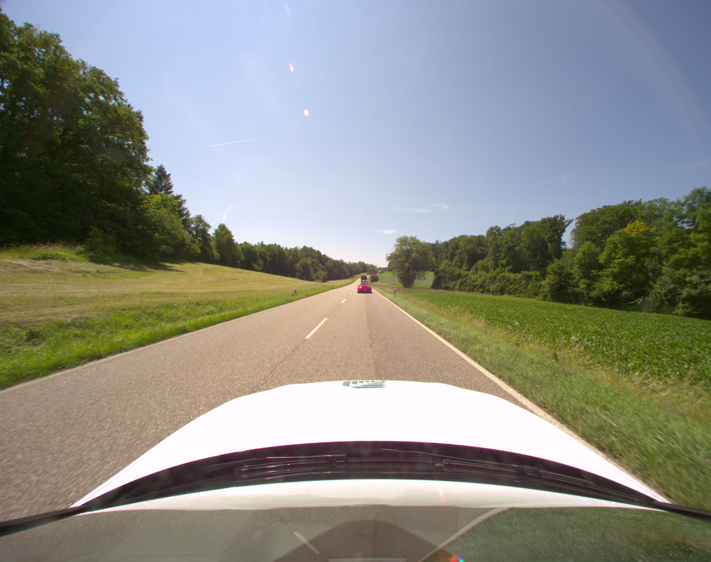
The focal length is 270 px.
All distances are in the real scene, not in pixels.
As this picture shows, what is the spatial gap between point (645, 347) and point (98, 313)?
2167 cm

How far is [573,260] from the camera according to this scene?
5642 centimetres

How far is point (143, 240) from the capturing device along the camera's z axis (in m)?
32.8

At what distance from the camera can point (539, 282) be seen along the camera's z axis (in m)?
66.5

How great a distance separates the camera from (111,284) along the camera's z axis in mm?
14679

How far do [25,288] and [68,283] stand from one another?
3.29 metres

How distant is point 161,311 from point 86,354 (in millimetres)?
5278

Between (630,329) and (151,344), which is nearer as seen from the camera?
(151,344)

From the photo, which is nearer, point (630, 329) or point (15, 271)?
point (15, 271)

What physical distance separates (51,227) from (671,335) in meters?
54.6

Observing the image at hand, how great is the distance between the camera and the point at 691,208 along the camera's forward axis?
1512 inches

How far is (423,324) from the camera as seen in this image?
933 centimetres

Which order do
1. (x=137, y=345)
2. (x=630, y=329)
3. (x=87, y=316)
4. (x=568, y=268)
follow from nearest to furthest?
(x=137, y=345), (x=87, y=316), (x=630, y=329), (x=568, y=268)

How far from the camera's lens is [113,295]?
1045 cm

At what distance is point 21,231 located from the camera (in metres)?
25.8

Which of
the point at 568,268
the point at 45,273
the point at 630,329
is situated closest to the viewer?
the point at 45,273

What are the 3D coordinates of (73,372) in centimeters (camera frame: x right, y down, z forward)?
(-490, 158, 455)

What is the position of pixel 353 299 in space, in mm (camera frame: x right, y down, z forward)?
(-538, 1677, 22190)

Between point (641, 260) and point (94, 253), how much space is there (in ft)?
240

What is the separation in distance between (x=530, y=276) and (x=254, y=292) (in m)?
70.2

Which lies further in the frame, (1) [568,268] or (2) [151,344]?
(1) [568,268]

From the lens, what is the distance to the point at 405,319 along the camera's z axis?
35.2 ft

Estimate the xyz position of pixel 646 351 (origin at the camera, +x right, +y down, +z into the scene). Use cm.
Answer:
(1215, 303, 1129)
